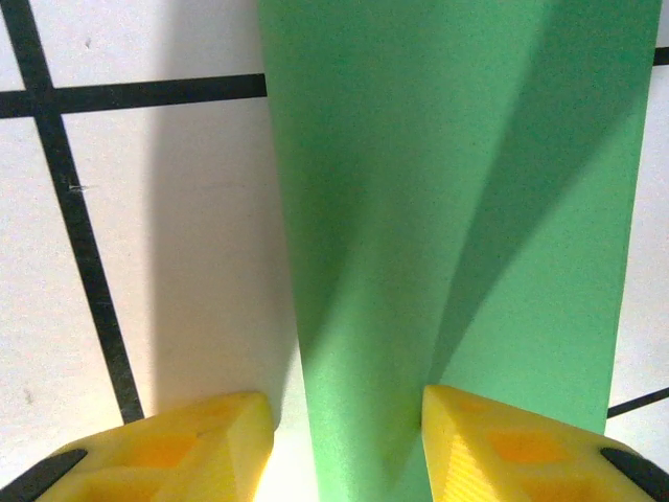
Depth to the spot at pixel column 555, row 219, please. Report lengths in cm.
9.6 cm
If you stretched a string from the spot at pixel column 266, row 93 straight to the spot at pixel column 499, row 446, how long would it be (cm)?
7.4 cm
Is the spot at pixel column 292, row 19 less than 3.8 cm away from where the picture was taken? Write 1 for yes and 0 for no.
0
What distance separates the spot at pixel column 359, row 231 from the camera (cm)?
8.2 cm
